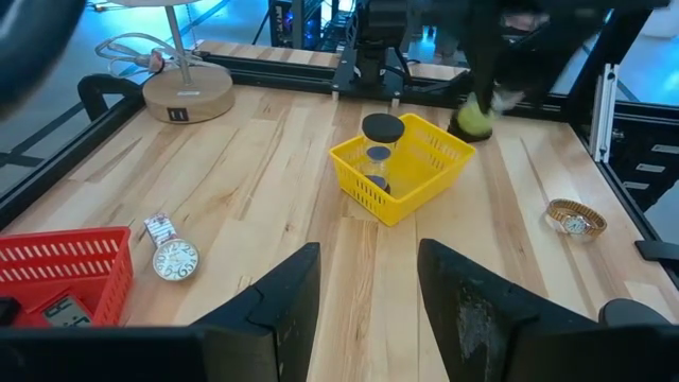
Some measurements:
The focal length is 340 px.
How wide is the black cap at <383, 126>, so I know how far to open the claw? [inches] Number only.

1.8

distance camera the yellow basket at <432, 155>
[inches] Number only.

18.5

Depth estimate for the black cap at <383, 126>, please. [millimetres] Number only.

369

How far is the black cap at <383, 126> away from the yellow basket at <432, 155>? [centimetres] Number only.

12.9

